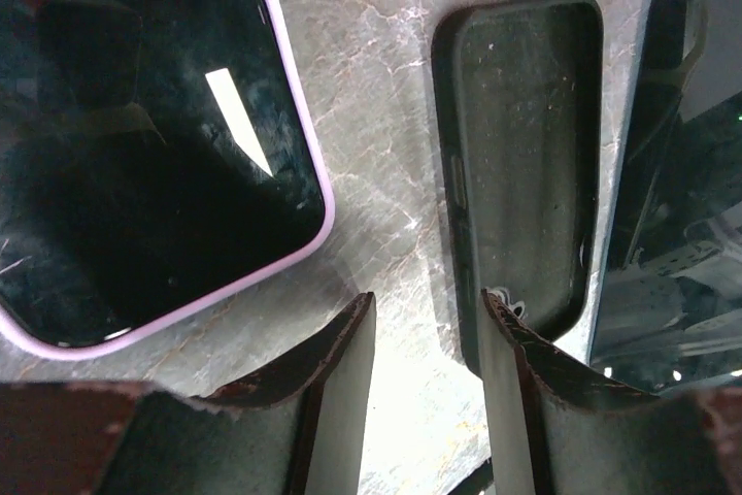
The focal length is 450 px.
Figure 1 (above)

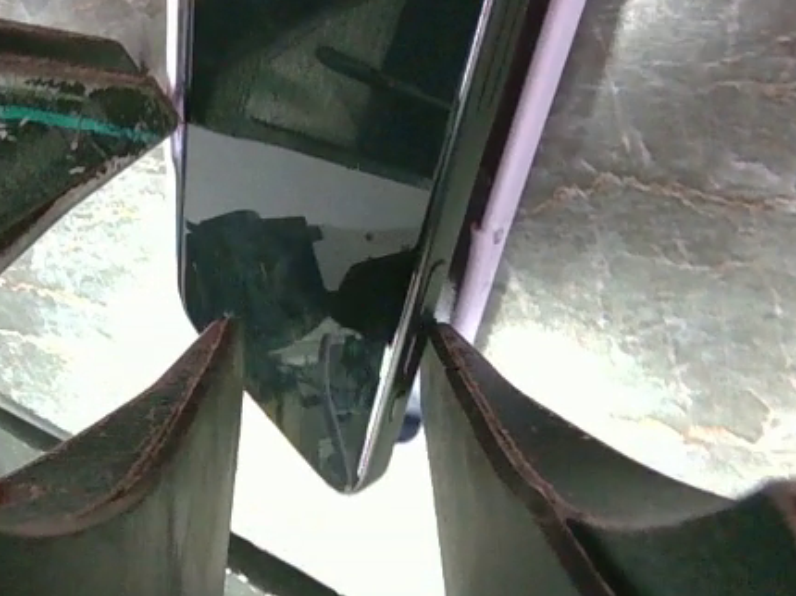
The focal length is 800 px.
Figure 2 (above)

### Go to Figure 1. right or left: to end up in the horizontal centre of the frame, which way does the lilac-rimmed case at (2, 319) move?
Right

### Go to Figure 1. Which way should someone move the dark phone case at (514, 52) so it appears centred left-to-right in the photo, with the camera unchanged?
Left

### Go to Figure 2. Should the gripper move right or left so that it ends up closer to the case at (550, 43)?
Right

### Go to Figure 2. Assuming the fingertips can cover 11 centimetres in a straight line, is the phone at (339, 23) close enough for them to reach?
Yes

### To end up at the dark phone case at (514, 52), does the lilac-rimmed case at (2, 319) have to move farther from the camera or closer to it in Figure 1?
Farther

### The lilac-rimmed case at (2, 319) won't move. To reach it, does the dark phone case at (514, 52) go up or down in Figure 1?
Down

